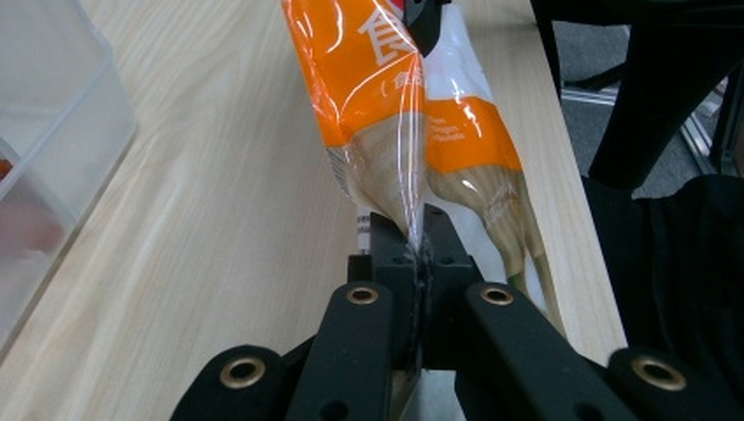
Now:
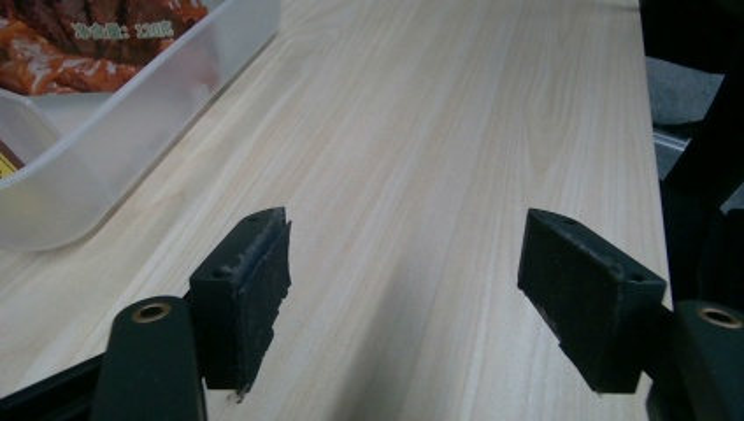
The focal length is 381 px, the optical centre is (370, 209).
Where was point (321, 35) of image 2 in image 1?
[194, 121]
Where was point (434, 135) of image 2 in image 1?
[347, 229]
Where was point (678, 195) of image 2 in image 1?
[611, 194]
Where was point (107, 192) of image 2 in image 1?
out of view
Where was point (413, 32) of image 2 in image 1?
[301, 91]
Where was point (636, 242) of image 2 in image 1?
[590, 309]
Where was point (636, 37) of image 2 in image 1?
[536, 43]
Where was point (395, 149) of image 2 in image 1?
[304, 262]
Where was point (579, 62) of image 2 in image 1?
hidden
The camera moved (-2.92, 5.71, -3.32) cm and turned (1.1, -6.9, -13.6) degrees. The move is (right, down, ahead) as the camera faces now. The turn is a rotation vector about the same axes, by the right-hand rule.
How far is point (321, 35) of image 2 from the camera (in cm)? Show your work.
Match in image 1: (194, 121)
Lens distortion: small
With the camera's turn undone = (194, 121) rotated by (-1.1, 6.9, 13.6) degrees = (270, 100)
Parallax in y = 100 - 35 = 65 px
Pixels from centre = 100 - 209 = -109 px
Depth = (focal length × move down - pixels from centre × move ahead) / parallax = (381 × 5.71 - (-109) × (-3.32)) / 65 = (2175.51 - 361.88) / 65 = 1813.63 / 65 = 27.9 cm
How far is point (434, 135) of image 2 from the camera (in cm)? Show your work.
Match in image 1: (347, 229)
Lens distortion: small
With the camera's turn undone = (347, 229) rotated by (-1.1, 6.9, 13.6) degrees = (388, 236)
Parallax in y = 236 - 135 = 101 px
Pixels from centre = 236 - 209 = 27 px
Depth = (focal length × move down - pixels from centre × move ahead) / parallax = (381 × 5.71 - 27 × (-3.32)) / 101 = (2175.51 - (-89.64)) / 101 = 2265.15 / 101 = 22.4 cm
